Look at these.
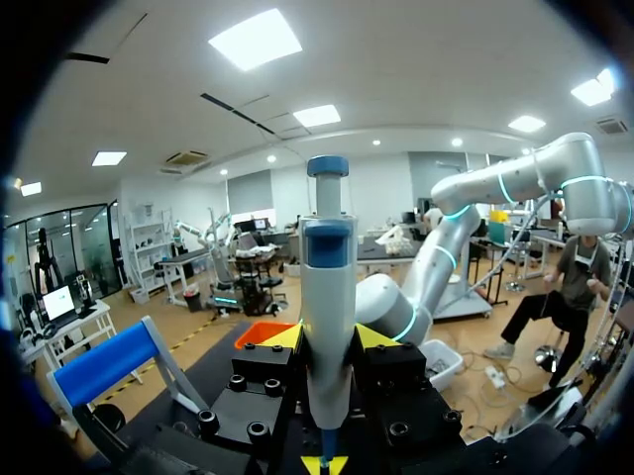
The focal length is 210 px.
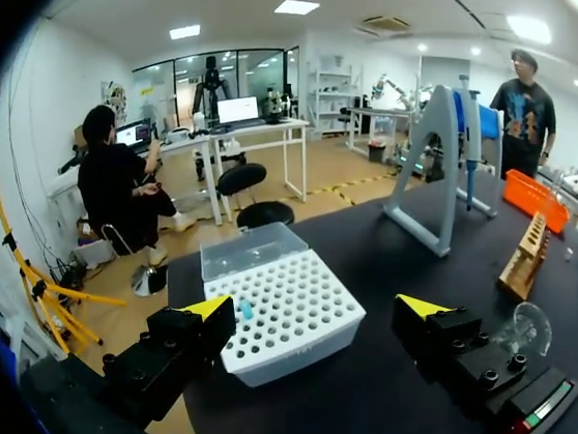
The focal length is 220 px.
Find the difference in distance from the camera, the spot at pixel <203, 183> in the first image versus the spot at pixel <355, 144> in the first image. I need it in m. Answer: 0.97 meters
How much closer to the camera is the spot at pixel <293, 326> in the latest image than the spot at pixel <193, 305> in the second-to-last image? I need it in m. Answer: 2.34 meters
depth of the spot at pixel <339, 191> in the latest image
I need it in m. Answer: 2.23 meters
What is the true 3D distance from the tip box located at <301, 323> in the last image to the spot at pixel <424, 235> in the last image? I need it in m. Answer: 0.29 meters
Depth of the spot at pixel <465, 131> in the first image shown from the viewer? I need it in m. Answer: 2.85 meters
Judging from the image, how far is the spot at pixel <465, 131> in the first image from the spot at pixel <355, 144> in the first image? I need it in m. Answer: 2.32 meters
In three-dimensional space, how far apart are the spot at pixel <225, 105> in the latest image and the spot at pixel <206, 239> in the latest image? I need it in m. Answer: 1.12 meters
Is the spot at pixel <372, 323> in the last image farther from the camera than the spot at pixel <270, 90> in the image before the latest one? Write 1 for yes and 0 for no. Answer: 0
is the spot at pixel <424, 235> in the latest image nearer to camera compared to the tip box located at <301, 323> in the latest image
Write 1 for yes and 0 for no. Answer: 0
